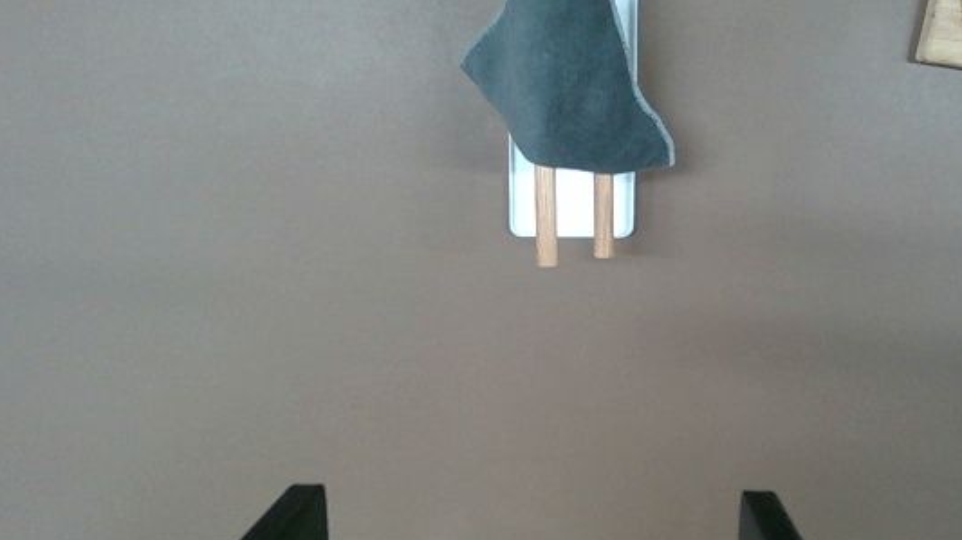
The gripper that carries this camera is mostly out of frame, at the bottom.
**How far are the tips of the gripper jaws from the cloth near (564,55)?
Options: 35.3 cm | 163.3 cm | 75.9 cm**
35.3 cm

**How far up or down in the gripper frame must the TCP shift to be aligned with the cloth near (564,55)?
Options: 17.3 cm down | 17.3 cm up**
17.3 cm up

